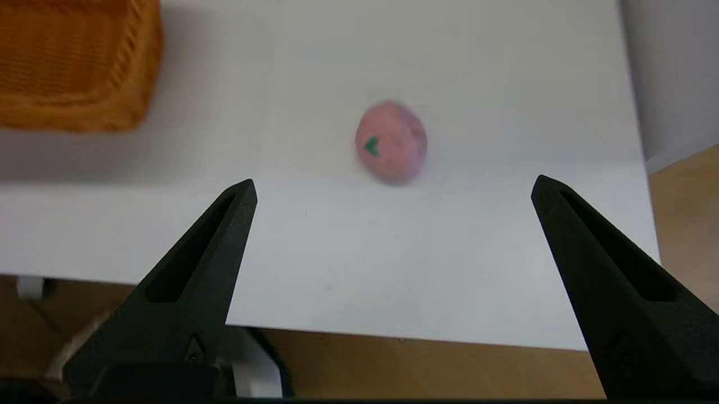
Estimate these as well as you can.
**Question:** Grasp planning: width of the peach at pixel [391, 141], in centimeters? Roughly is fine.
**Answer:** 8 centimeters

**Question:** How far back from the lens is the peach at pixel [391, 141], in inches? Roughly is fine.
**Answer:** 13 inches

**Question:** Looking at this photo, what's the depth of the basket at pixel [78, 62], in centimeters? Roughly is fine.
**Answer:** 39 centimeters

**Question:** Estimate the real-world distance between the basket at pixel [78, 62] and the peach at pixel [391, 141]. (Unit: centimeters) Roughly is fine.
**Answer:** 35 centimeters

